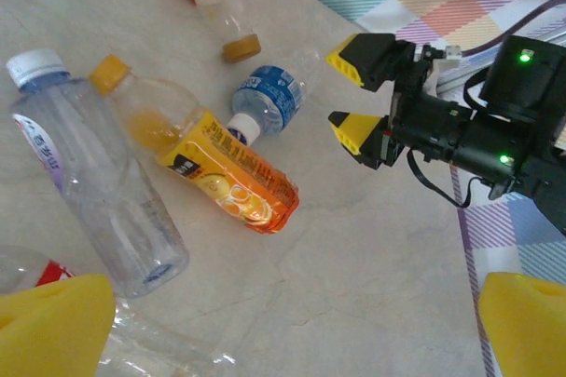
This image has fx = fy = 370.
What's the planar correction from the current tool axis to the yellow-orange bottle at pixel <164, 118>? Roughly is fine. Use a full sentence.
The sideways and vertical offset from the gripper's axis to the yellow-orange bottle at pixel <164, 118> is 10 centimeters to the left and 3 centimeters down.
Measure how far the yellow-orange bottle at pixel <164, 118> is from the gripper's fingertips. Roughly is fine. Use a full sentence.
The straight-line distance between the gripper tips and the yellow-orange bottle at pixel <164, 118> is 23 centimeters.
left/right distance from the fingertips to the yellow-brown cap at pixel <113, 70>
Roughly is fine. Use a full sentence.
The off-center distance of the yellow-brown cap at pixel <113, 70> from the gripper centerline is 14 centimeters to the left.
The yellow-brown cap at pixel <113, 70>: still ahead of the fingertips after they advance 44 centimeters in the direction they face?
nope
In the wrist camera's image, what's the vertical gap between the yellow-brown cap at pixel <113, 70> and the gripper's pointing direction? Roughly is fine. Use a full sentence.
In the gripper's own frame, the yellow-brown cap at pixel <113, 70>'s up/down displacement from the approach line is 1 centimeter up.
